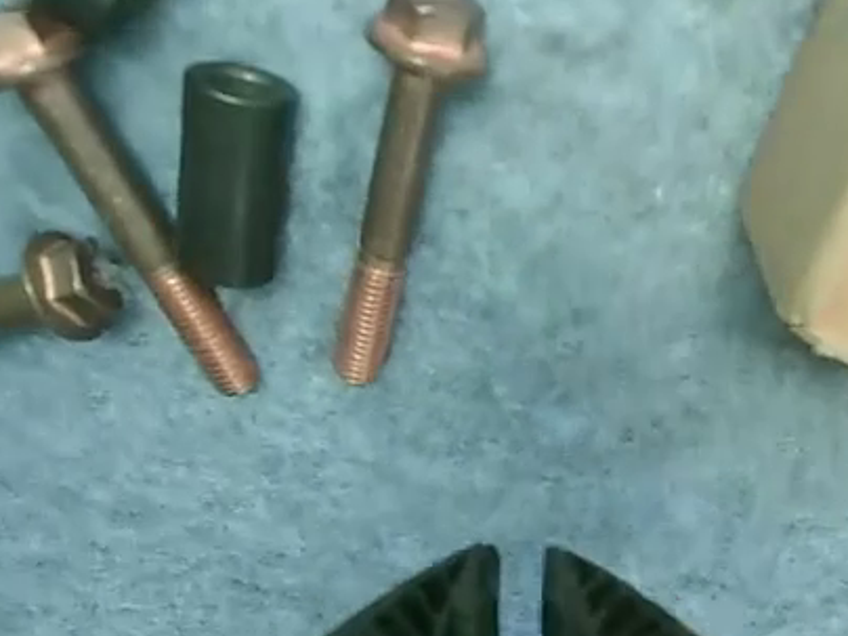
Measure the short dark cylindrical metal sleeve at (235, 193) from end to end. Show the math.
Physical size ≈ 3.7 cm
Edge pixels: (231, 286), (241, 66)
Apparent size = √((241 − 231)² + (286 − 66)²) = 220 px
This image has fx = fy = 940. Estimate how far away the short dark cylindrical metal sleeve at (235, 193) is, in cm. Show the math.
Depth = focal length × physical size / apparent size = 940 × 3.7 / 220 = 15.8 cm
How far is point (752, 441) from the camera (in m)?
0.198
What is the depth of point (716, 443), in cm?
19.8
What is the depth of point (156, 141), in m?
0.167
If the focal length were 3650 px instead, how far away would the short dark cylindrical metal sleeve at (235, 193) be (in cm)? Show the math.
Depth = focal length × physical size / apparent size = 3650 × 3.7 / 220 = 61.4 cm
